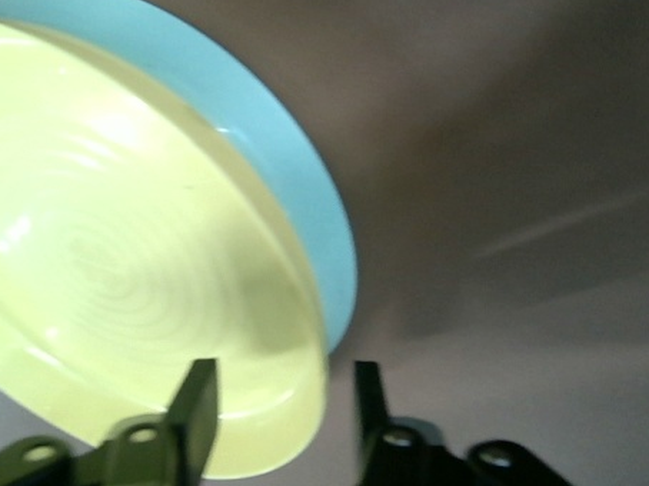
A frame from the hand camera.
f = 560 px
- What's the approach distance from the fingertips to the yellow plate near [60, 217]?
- approximately 3.1 cm
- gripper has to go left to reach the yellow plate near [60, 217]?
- yes
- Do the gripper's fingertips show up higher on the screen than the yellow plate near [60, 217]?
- no
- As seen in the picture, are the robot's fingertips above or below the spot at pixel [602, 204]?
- below
